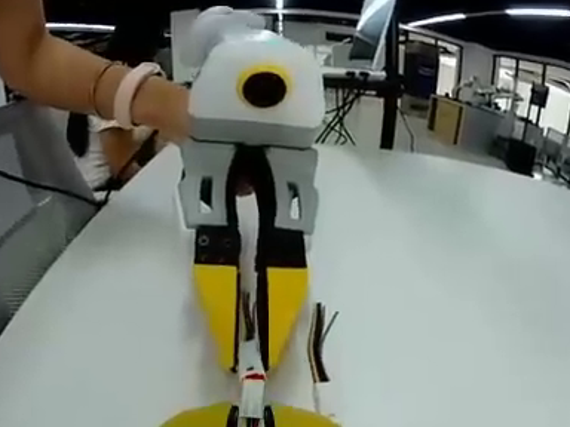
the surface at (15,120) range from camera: 242 millimeters.
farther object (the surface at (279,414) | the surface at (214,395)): The surface at (214,395).
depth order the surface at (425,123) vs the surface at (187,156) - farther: The surface at (425,123).
